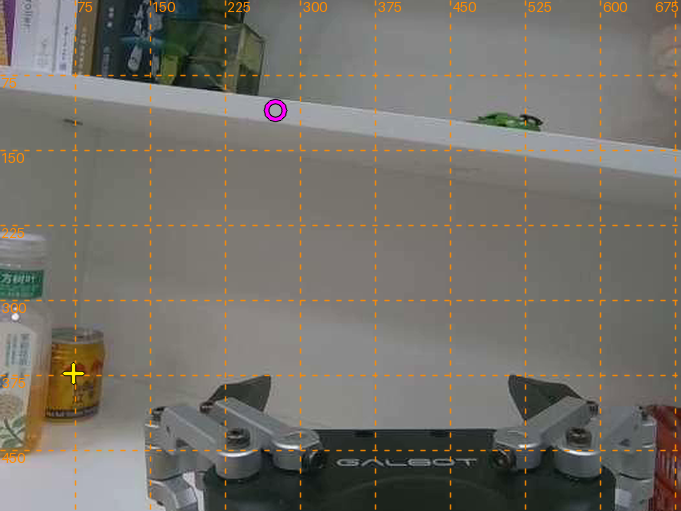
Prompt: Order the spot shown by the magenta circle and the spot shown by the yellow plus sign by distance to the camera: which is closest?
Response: The spot shown by the magenta circle.

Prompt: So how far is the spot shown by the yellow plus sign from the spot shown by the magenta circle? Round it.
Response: 37 cm.

